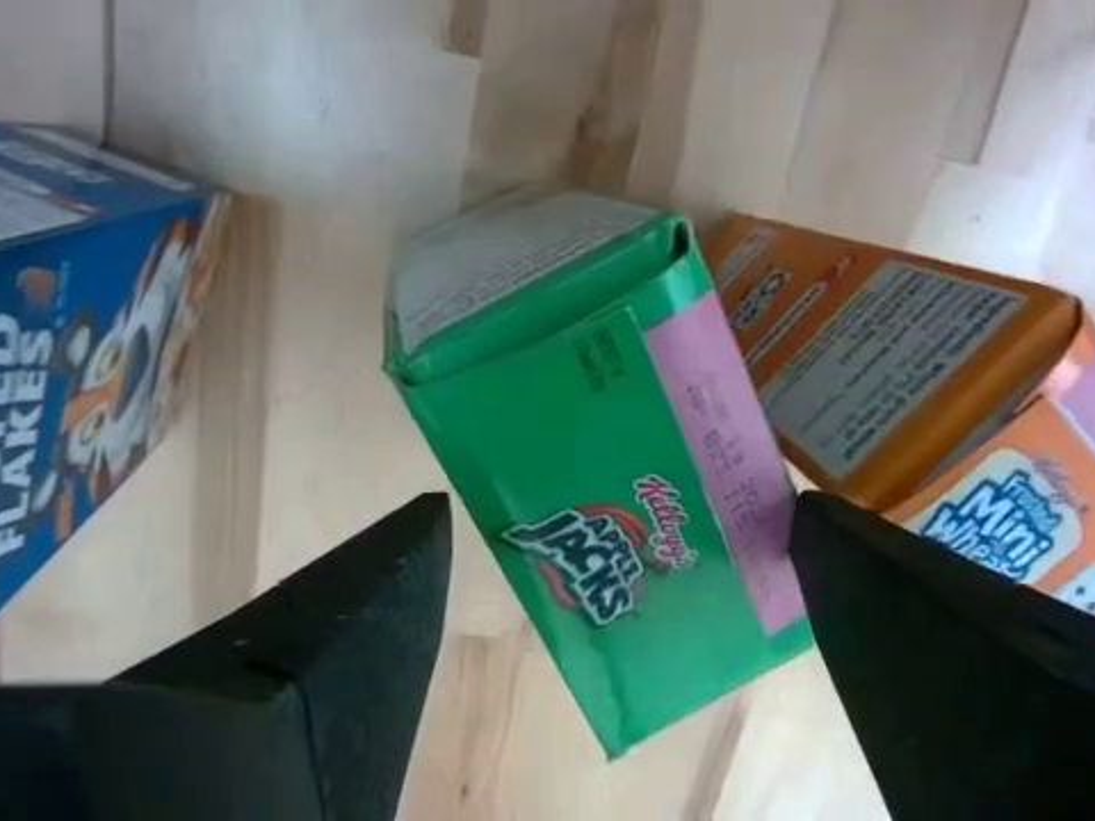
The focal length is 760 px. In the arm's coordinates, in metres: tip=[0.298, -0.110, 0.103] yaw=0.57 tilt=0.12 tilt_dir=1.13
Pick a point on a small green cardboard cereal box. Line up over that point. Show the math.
Small green cardboard cereal box: pixel (610, 466)
Spot straight below the gripper: (642, 536)
Error right in the picture ~ -0.006 m
Error up in the picture ~ 0.015 m
Picture right, in the arm's axes = (cos(yaw), sin(yaw)) = (cos(0.57), sin(0.57)) = (0.842, 0.540)
Picture up, in the arm's axes = (-sin(yaw), cos(yaw)) = (-0.540, 0.842)
Move = error right * picture right + error up * picture up = -0.006 * (0.842, 0.540) + 0.015 * (-0.540, 0.842) = (-0.013, 0.009) m
New position = tip + move = (0.298, -0.110) + (-0.013, 0.009) = (0.285, -0.101) m
Length of the move = sqrt((-0.013)**2 + 0.009**2) = 0.016 m
Lined up to begin with (within 0.02 m)? 0.016 < 0.02, so yes
